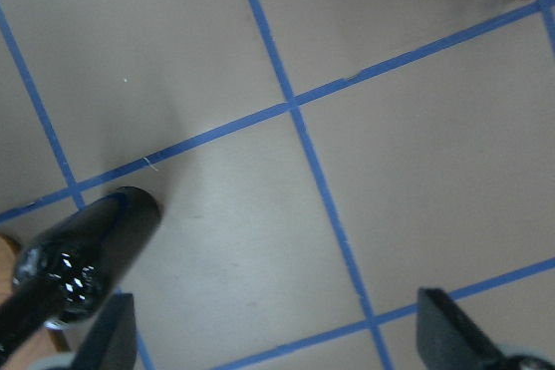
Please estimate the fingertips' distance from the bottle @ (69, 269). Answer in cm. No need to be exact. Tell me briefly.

The fingertips are 20 cm from the bottle @ (69, 269).

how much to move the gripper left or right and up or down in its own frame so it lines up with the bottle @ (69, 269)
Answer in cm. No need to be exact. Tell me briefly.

It's 12 cm to the left and 5 cm down.

